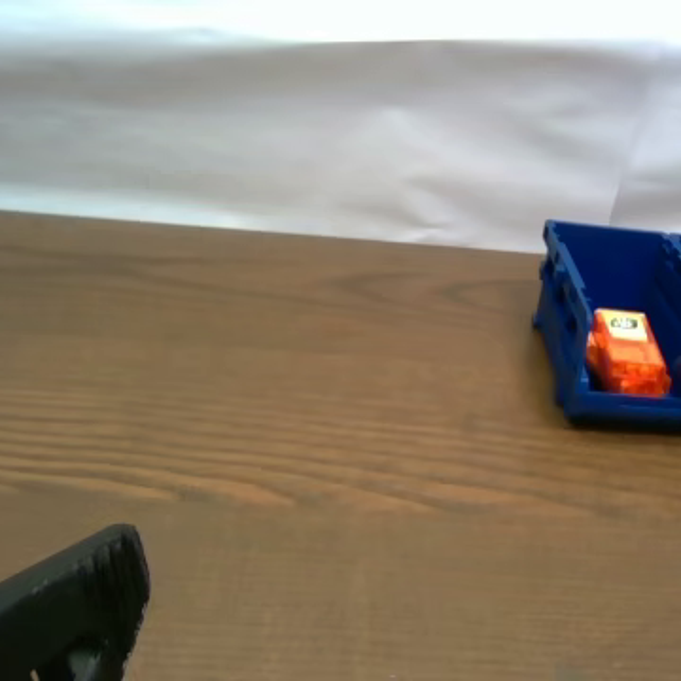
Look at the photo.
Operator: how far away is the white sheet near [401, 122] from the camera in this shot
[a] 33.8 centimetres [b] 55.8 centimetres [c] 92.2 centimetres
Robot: [b] 55.8 centimetres
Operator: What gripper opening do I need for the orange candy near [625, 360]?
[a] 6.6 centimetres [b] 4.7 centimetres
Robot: [b] 4.7 centimetres
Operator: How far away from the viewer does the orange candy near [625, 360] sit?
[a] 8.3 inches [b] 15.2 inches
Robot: [b] 15.2 inches
